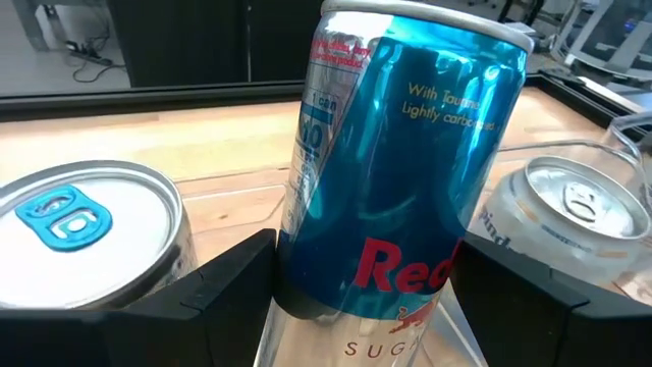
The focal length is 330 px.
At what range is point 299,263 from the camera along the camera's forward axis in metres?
0.085

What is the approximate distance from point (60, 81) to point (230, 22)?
4.053ft

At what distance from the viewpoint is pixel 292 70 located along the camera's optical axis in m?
1.411

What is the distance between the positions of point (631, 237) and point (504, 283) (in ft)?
0.369

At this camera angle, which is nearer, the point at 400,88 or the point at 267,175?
the point at 400,88

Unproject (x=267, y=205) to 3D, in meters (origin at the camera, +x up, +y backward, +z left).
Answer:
(-0.016, -0.279, 0.052)

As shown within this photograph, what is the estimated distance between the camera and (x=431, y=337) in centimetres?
22.0

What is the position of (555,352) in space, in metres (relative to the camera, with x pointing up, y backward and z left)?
(-0.031, -0.061, -0.043)

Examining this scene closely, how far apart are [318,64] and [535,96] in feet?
2.043

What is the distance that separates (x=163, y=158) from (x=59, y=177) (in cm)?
21.7

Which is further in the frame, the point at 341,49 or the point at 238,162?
the point at 238,162

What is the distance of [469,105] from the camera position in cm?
6.6

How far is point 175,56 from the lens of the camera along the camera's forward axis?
3.759ft

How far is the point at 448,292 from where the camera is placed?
24.8 centimetres

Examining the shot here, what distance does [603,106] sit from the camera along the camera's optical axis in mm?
552

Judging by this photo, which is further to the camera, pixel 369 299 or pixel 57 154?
pixel 57 154

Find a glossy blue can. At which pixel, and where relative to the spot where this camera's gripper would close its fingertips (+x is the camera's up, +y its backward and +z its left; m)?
(392,173), offset (0.022, 0.039, -0.003)

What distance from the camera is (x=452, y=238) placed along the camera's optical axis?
0.080 m
